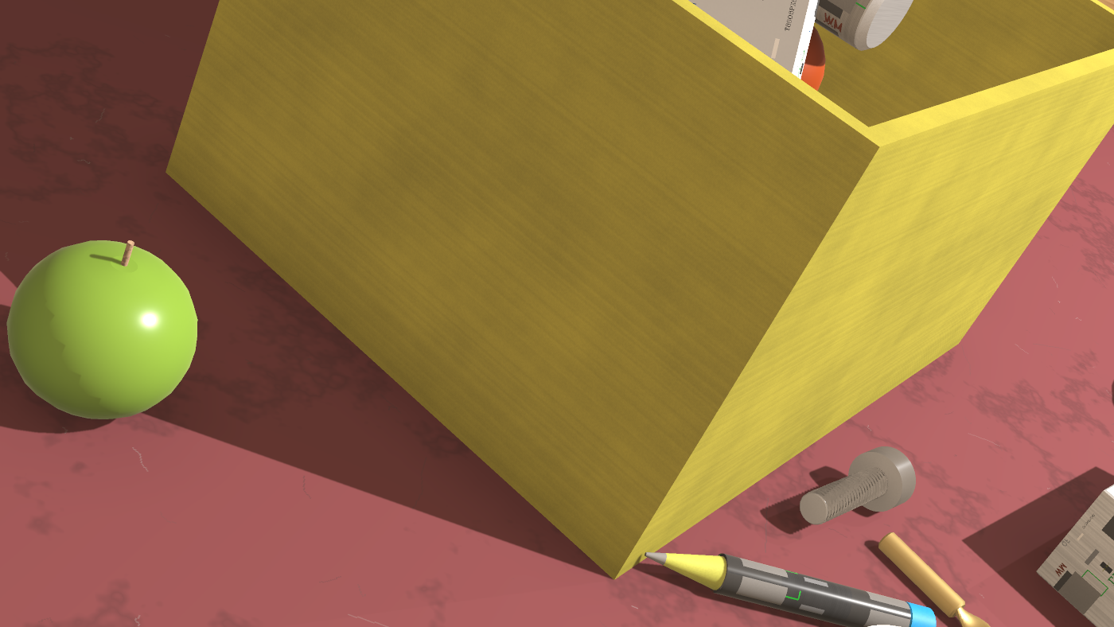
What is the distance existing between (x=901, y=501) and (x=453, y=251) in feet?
0.870

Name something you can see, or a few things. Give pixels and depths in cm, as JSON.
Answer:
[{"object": "bolt", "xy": [863, 486], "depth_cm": 70.8}]

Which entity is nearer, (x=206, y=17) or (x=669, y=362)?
(x=669, y=362)

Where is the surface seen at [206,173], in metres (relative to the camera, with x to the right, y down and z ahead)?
(-0.168, -0.067, 0.701)

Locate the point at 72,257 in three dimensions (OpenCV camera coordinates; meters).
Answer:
(-0.178, -0.021, 0.539)

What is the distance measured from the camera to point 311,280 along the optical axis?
2.217 feet

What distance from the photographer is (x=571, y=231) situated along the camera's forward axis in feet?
1.915

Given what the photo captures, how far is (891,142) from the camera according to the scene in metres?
0.508

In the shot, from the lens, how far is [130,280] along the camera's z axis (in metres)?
0.536

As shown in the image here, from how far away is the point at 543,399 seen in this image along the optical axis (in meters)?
0.612

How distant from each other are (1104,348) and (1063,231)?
17.6cm

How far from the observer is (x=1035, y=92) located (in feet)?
2.073

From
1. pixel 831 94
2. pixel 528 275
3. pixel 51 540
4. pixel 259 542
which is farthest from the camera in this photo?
pixel 831 94

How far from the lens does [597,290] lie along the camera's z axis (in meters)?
0.583

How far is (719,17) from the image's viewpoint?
2.150 feet

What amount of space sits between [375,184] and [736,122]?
18.1cm

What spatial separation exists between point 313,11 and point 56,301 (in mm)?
184

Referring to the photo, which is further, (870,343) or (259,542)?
(870,343)
